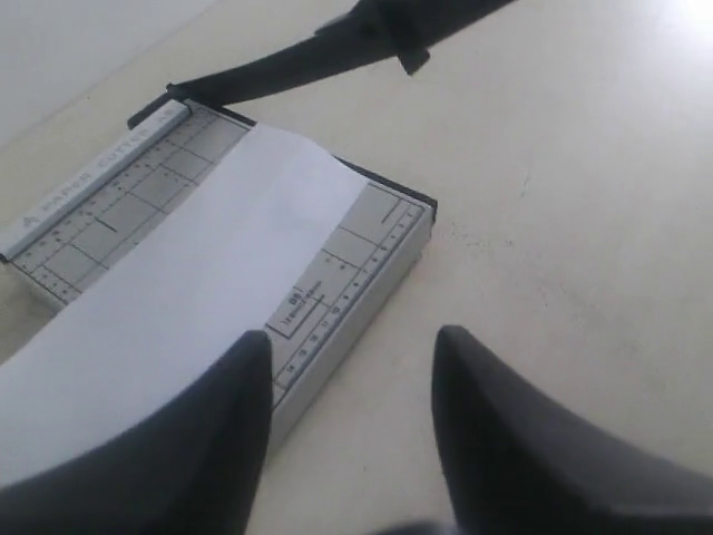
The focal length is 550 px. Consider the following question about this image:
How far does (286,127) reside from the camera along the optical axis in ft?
1.505

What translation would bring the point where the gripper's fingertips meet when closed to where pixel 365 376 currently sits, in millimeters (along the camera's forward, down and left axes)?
(198, 45, -5)

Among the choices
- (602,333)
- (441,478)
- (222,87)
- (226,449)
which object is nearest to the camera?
(226,449)

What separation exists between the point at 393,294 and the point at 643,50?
0.325 metres

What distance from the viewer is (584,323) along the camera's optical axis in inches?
12.79

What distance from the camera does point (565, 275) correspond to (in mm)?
346

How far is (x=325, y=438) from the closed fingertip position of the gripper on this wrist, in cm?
19.4

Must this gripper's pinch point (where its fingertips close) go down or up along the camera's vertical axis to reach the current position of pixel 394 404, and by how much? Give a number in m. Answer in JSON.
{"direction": "down", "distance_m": 0.058}

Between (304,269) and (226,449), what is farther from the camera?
(304,269)

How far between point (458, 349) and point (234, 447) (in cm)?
4.4

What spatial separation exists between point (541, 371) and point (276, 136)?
23.7 cm

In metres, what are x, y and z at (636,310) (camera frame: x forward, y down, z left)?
(0.327, 0.040, -0.167)

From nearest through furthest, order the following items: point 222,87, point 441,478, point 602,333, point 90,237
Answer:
point 441,478 → point 602,333 → point 90,237 → point 222,87

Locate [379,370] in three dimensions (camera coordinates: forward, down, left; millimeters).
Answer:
(319, 74, -14)

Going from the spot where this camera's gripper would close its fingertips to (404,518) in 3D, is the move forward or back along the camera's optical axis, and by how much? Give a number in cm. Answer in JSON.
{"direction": "forward", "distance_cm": 15.1}

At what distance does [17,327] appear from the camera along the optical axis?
0.363 metres

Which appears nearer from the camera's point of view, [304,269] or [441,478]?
[441,478]

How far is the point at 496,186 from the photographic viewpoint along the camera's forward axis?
0.398m

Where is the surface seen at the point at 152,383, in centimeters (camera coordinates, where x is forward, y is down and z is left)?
(28.7, 7.3, 10.5)

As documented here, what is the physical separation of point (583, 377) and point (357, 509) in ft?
0.464

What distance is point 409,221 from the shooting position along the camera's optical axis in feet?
1.123

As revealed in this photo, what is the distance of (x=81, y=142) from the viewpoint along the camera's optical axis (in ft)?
1.562

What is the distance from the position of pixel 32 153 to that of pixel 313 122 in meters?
0.243

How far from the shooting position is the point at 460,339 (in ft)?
0.356

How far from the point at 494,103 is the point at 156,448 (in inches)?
17.02

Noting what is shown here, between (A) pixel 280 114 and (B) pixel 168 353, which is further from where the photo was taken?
(A) pixel 280 114

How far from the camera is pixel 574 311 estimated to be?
0.330 meters
